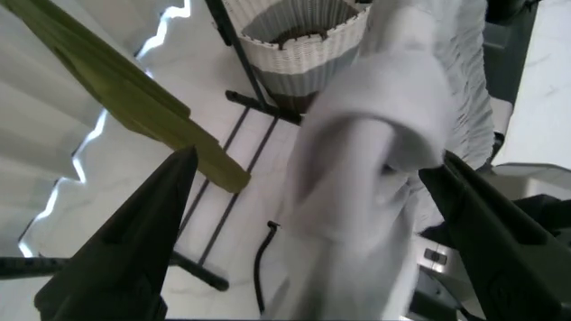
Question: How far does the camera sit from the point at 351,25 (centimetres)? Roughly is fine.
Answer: 86 centimetres.

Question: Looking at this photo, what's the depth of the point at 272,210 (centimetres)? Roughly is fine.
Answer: 117 centimetres.

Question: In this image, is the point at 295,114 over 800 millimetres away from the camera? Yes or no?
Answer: Yes.

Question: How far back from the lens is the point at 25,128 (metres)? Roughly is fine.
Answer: 1.15 metres.

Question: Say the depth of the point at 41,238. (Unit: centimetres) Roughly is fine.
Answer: 127 centimetres.

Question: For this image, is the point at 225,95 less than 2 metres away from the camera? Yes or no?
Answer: Yes.

